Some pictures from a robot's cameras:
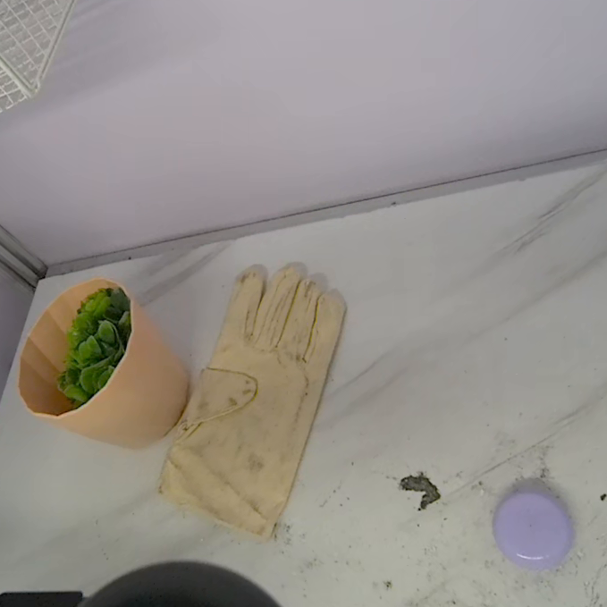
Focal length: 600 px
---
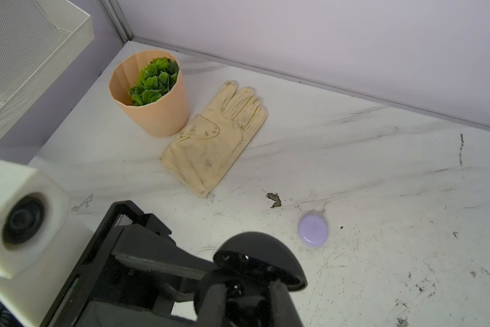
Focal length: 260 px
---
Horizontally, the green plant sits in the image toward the left.
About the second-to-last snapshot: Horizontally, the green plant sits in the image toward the left.
